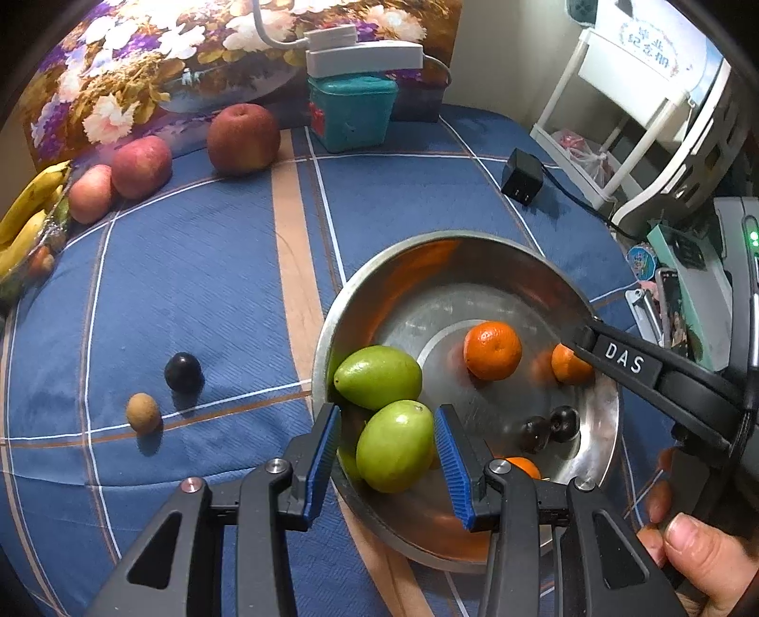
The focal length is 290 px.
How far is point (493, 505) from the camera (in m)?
0.06
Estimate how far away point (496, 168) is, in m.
0.31
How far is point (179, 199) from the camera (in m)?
0.21
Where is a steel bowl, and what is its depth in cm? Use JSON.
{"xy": [417, 296], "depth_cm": 20.8}
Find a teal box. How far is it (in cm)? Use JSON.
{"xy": [351, 107], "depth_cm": 22.0}
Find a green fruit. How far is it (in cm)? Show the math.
Pixel: (378, 376)
Edges: (336, 388), (418, 365)
Size in the image = √((418 - 336)² + (388 - 365)²) = 85 px
Actual size ≈ 4.7 cm
Distance from the camera = focal length × actual size / size in the image = 290 × 4.7 / 85 = 16.0 cm
